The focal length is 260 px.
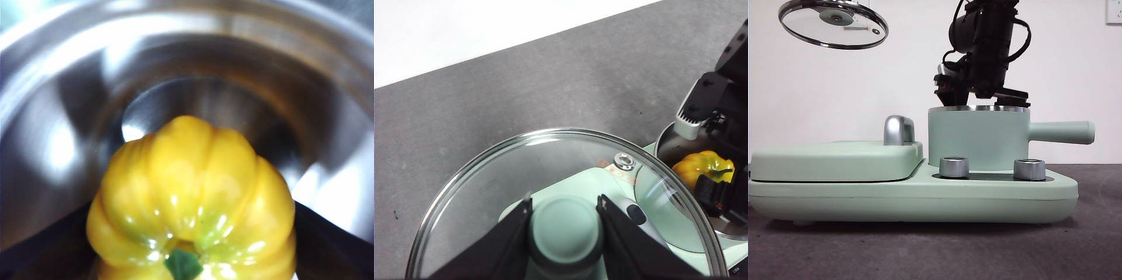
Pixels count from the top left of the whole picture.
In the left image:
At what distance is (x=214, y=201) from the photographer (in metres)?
0.075

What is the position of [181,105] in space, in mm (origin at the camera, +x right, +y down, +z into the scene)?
(-5, -16, 130)

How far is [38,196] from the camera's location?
0.389 ft

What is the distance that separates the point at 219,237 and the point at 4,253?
6.2 centimetres

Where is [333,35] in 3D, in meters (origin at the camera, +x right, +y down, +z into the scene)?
(0.057, -0.041, 0.105)

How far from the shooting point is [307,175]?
0.129 metres

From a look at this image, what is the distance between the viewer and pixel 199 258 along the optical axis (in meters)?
0.074

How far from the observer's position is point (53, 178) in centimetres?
12.5

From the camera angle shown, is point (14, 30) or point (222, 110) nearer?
point (14, 30)

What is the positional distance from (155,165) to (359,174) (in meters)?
0.099

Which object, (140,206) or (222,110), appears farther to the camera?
(222,110)

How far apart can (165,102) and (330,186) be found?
9.0 centimetres

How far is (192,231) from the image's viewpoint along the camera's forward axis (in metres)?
0.074

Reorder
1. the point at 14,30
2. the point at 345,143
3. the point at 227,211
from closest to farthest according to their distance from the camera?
the point at 227,211 < the point at 14,30 < the point at 345,143

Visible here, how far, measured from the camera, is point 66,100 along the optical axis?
0.122 metres

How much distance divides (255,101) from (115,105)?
0.223 ft

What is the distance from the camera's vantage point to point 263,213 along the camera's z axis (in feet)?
0.252
